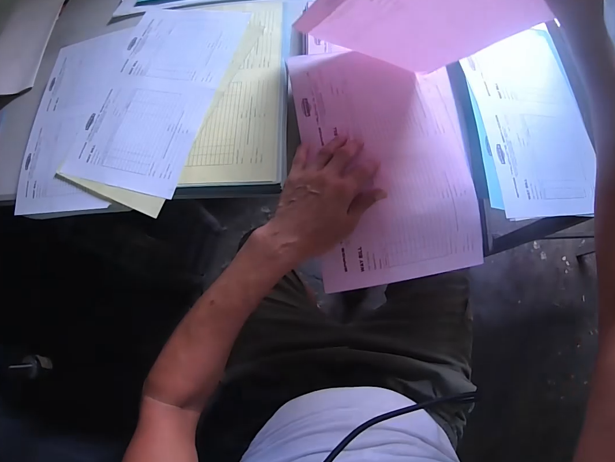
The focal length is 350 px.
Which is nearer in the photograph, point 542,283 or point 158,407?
point 158,407

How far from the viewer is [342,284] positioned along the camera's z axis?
42.4cm

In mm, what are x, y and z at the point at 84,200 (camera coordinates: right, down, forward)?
(-320, -44, 434)

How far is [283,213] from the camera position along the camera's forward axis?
38.3 centimetres

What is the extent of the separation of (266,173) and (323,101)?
135mm

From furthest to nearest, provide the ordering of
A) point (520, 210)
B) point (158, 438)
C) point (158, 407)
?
point (520, 210) > point (158, 407) > point (158, 438)

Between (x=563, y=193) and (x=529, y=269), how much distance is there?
84.7 cm

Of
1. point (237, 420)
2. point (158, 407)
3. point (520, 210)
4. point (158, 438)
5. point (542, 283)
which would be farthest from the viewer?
point (542, 283)

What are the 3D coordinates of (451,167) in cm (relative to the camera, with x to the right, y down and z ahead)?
(19.1, -8.3, 43.5)

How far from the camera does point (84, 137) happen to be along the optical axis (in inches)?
18.09

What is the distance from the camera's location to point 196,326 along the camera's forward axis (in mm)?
342

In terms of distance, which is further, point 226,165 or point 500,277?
point 500,277

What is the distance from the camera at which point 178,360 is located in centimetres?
32.9

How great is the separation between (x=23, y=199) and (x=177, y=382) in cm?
41.1

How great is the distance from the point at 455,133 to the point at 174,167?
0.39 meters

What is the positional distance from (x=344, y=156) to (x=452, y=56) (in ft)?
0.67

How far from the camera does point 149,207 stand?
432 mm

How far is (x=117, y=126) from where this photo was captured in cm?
46.4

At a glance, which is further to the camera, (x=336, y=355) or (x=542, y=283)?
(x=542, y=283)

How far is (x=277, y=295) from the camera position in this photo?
2.133 ft

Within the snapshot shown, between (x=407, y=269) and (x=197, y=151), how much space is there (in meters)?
0.31

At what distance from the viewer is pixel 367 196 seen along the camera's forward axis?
0.40 meters

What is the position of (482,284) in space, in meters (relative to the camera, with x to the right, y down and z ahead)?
(0.615, 0.189, 1.124)
